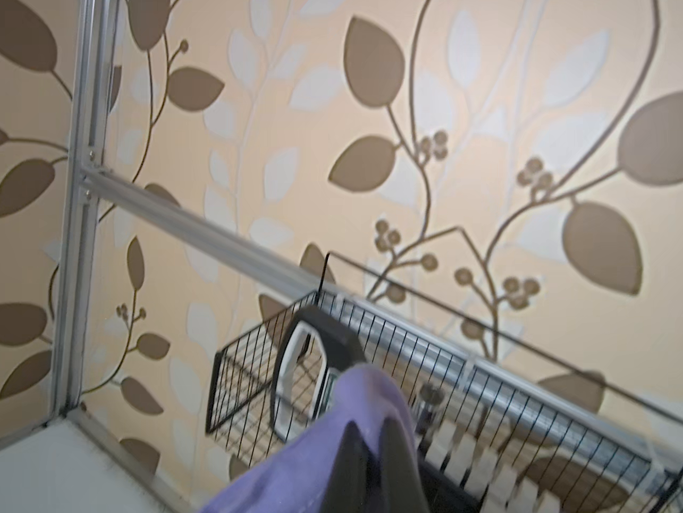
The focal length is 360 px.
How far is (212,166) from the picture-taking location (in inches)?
20.30

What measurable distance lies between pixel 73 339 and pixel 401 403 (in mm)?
789

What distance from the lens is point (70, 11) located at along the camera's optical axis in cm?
55.6

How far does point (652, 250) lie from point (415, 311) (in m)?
0.223

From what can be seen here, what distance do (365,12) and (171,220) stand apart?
0.385 metres

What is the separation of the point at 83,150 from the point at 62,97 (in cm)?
7.8

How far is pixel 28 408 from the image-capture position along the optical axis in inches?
27.48

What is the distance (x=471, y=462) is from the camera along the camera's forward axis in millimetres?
237

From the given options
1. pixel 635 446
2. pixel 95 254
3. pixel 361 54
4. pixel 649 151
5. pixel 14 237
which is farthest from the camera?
pixel 95 254

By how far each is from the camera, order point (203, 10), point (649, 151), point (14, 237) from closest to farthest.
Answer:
1. point (649, 151)
2. point (203, 10)
3. point (14, 237)

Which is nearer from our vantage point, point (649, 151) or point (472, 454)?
point (472, 454)

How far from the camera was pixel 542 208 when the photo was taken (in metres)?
0.324

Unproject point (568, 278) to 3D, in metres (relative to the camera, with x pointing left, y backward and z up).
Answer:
(-0.215, -0.322, -0.019)

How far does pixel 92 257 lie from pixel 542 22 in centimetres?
74.9

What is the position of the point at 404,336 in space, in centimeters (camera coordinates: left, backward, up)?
(-7.2, -39.9, -8.2)

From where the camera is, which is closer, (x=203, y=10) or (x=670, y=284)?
(x=670, y=284)

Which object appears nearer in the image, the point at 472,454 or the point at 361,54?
the point at 472,454

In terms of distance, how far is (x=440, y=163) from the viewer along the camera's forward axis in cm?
36.4

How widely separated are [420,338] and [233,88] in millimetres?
385

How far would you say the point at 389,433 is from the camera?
0.283 feet

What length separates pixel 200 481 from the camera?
0.601 m

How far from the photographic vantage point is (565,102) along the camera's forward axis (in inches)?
11.94

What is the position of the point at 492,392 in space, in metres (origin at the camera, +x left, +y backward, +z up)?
(-0.155, -0.359, -0.129)
